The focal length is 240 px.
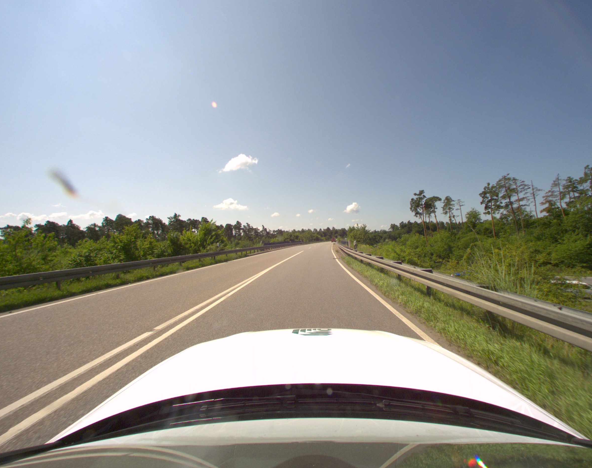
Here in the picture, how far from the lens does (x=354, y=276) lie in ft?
31.4

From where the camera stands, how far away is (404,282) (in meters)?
6.81

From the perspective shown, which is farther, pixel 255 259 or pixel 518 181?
pixel 518 181

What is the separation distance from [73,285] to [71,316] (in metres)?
3.45

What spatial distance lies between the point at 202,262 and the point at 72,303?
28.3 ft

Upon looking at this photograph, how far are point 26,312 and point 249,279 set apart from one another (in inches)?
222

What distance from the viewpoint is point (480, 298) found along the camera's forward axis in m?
3.45

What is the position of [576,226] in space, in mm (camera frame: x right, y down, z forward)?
(66003, -1689, 53261)

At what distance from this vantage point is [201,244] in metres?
28.3

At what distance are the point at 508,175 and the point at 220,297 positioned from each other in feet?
265

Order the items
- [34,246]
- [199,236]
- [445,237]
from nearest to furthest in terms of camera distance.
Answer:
[34,246] → [199,236] → [445,237]

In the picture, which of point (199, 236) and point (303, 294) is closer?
point (303, 294)

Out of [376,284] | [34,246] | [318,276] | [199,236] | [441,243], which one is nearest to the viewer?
[376,284]

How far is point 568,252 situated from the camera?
150ft

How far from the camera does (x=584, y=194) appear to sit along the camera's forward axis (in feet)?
185

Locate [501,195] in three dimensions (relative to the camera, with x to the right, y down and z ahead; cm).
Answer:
(5413, -1005, 6065)

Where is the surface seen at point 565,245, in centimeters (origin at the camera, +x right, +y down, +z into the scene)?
(5662, 244, 4765)

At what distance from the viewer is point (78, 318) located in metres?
5.15

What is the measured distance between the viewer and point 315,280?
8.97 m

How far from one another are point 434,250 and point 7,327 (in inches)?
2812

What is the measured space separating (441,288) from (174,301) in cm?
616

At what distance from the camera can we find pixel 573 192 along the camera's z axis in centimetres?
6924

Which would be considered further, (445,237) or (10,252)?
(445,237)
